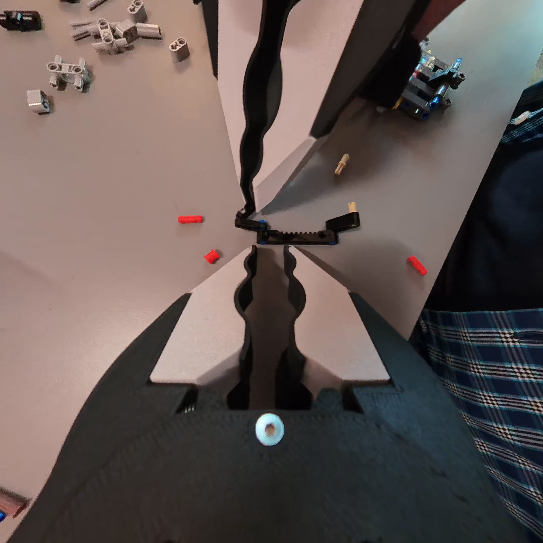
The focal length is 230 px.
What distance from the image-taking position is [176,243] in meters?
0.152

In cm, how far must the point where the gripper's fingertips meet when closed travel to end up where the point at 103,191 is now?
12.0

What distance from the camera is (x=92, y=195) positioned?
0.153m

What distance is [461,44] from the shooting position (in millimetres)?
206

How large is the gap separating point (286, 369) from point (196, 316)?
0.272 feet

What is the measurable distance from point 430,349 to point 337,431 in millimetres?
182

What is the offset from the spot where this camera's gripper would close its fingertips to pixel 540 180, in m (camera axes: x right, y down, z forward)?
(0.205, -0.054, 0.022)

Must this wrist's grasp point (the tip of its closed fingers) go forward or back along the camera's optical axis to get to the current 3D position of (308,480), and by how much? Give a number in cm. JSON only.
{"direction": "back", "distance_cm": 10.9}

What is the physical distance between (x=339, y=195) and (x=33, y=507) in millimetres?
187

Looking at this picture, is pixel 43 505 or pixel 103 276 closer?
pixel 43 505

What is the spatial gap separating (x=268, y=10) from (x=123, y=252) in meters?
0.142

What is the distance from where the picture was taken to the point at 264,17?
0.278 ft

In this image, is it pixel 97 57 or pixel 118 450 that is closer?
pixel 118 450

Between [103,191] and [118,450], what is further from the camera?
[103,191]

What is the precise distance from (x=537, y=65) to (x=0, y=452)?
19.89 inches

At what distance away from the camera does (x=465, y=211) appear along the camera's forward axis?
6.88 inches

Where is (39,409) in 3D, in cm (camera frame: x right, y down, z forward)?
(-13.0, 7.7, 12.8)

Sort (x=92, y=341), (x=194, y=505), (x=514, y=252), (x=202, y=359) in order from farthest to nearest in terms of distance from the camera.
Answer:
1. (x=514, y=252)
2. (x=92, y=341)
3. (x=202, y=359)
4. (x=194, y=505)

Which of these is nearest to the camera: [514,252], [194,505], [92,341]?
[194,505]

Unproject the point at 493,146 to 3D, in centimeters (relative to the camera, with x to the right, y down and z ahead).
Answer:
(18.3, -10.3, 18.8)

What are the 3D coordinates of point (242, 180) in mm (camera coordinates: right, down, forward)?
(-17, -53, 133)

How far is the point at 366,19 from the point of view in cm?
6.8

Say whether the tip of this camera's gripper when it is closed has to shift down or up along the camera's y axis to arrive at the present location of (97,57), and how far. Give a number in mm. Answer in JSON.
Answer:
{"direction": "up", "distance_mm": 147}

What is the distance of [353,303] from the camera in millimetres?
89

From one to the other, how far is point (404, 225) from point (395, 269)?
35 mm

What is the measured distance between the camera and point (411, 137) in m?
0.184

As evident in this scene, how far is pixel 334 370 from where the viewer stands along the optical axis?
6.5 centimetres
